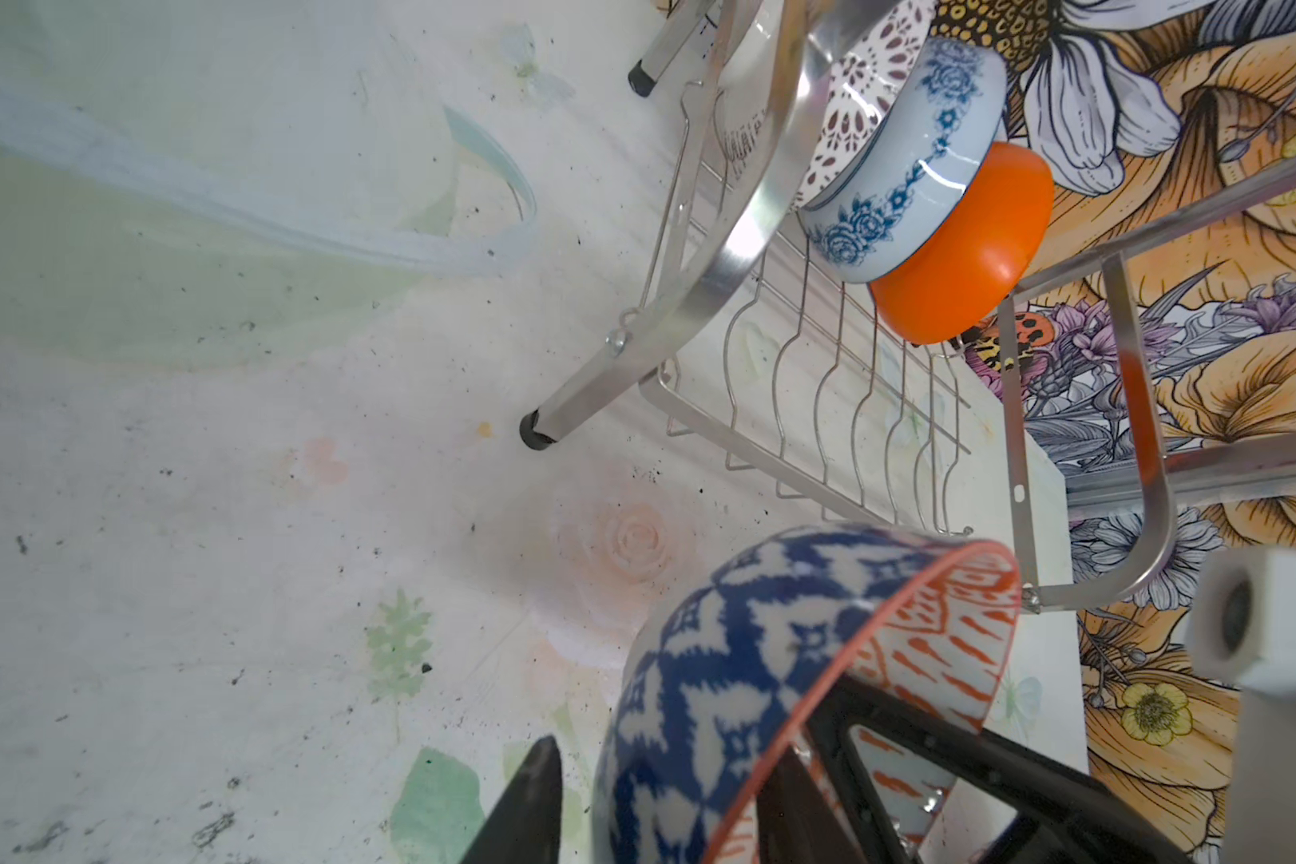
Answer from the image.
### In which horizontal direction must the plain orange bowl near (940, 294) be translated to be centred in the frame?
Left.

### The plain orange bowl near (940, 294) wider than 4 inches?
No.

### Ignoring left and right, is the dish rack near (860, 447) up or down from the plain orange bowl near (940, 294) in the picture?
Down.

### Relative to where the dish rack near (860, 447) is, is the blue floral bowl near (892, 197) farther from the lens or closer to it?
Closer.

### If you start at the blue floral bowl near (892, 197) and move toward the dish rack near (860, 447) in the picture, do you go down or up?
Down.

